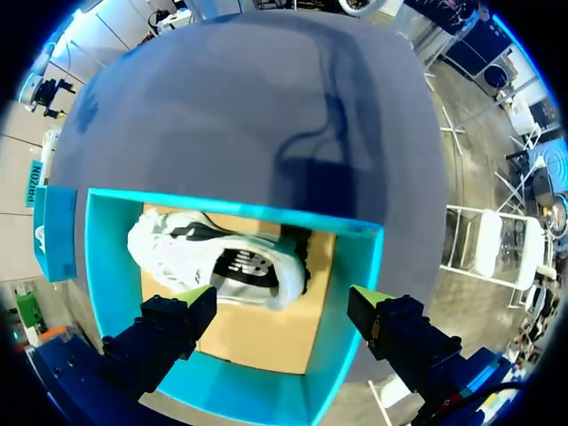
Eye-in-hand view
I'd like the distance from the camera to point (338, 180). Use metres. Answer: Roughly 0.283 metres
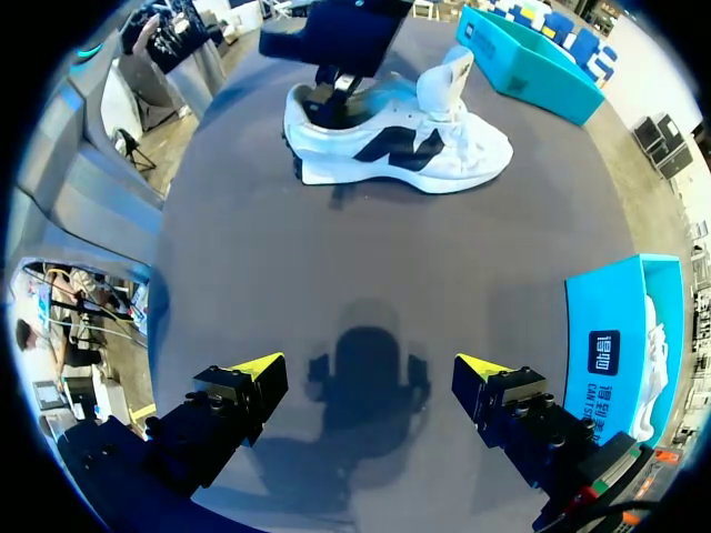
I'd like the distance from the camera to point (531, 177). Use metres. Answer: Roughly 0.288 metres
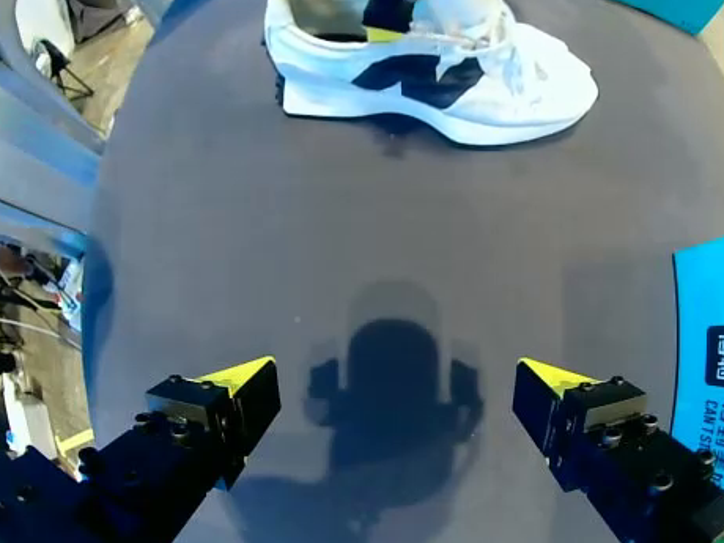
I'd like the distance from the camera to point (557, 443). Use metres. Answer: Roughly 0.073 metres
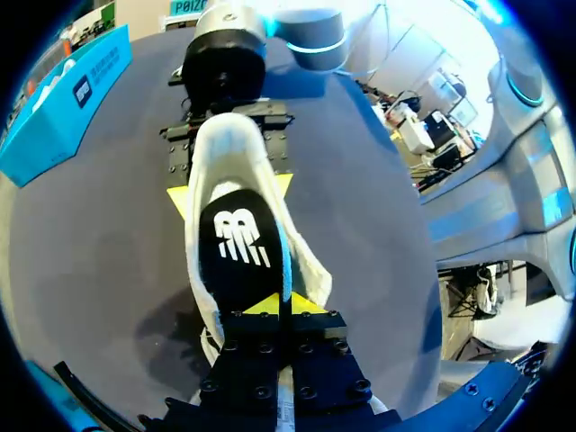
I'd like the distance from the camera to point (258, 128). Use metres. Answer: Roughly 0.166 metres
